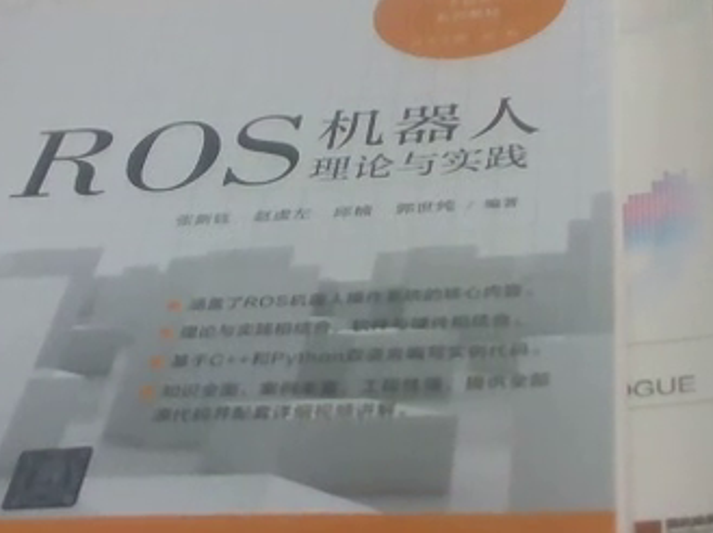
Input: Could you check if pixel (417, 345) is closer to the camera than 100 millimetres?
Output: no
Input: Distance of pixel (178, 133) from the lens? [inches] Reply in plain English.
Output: The camera sees pixel (178, 133) at a depth of 13.1 inches.
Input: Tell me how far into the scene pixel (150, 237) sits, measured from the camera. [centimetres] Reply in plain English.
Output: The estimated depth of pixel (150, 237) from the camera is 30.0 centimetres.
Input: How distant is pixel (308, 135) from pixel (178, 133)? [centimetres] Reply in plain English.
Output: The Euclidean distance from pixel (178, 133) to pixel (308, 135) measures 3.5 centimetres.
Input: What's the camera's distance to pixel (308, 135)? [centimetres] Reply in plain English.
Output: Measured from the camera, pixel (308, 135) is 32.1 centimetres away.
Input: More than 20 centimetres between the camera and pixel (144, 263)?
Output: yes
